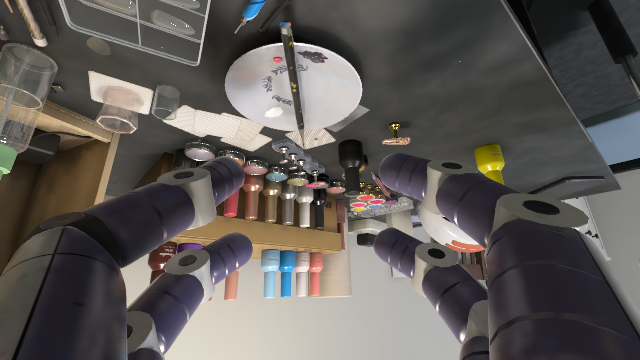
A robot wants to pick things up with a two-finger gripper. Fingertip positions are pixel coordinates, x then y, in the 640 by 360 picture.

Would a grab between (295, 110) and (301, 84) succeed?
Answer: No

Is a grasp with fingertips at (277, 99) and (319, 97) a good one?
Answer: Yes

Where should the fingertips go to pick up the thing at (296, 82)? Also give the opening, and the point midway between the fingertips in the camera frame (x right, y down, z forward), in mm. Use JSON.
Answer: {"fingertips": [[281, 87], [312, 86]], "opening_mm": 29, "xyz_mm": [-21, -85, 257]}

